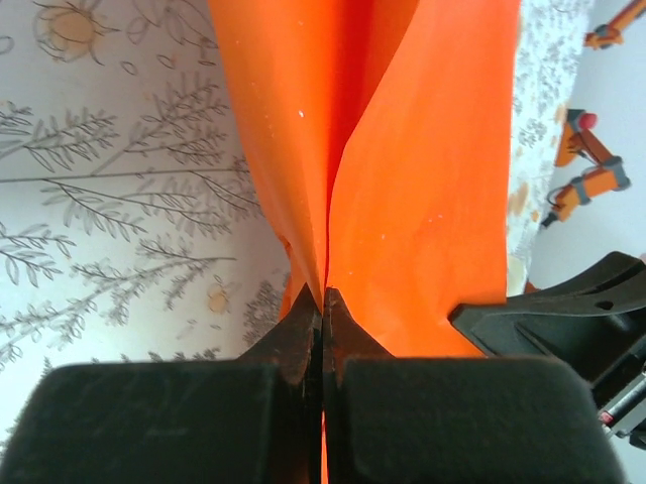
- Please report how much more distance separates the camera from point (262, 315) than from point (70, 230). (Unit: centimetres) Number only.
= 8.6
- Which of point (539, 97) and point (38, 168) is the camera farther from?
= point (539, 97)
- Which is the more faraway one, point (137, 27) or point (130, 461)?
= point (137, 27)
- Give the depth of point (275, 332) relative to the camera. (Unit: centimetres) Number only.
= 9.7
